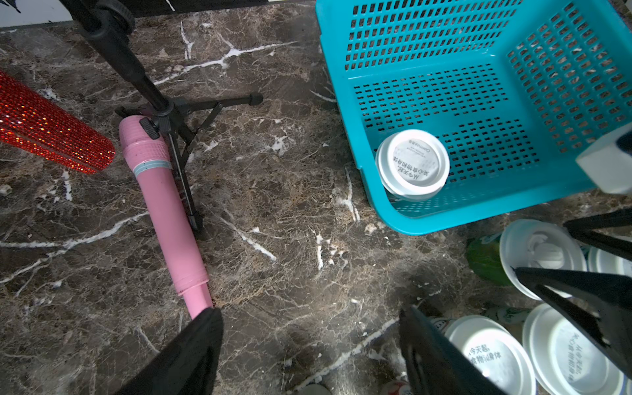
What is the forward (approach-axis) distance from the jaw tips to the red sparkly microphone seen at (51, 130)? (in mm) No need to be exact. Approximately 108 millimetres.
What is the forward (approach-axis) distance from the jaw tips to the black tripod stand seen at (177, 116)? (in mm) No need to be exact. Approximately 176 millimetres.
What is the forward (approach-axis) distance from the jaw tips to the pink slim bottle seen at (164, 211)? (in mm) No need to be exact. Approximately 143 millimetres.
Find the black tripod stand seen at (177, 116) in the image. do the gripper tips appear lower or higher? Lower.
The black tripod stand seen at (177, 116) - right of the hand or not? No.
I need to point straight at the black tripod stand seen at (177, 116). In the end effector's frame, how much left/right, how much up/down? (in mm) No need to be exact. 138 millimetres left, then 49 millimetres up.
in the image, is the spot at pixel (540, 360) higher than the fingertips No.
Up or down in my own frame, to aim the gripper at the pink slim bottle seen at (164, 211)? Down.
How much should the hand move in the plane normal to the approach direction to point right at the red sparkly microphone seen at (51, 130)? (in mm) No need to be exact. 198 millimetres left, then 51 millimetres up.
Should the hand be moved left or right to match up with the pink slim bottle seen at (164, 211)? Left.
